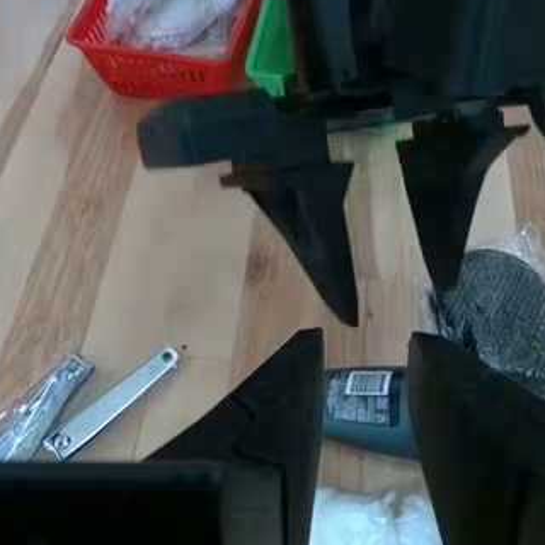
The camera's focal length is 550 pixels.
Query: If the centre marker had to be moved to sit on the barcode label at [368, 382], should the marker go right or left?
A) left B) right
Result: B
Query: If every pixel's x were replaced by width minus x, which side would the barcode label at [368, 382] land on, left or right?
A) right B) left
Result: B
